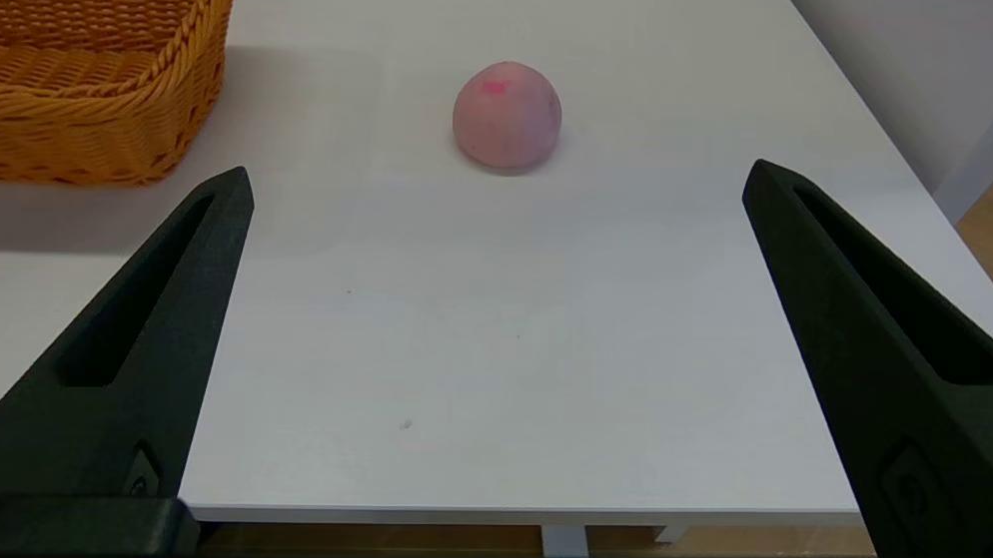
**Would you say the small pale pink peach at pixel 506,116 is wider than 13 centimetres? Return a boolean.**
false

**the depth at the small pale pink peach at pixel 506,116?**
14.1 inches from the camera.

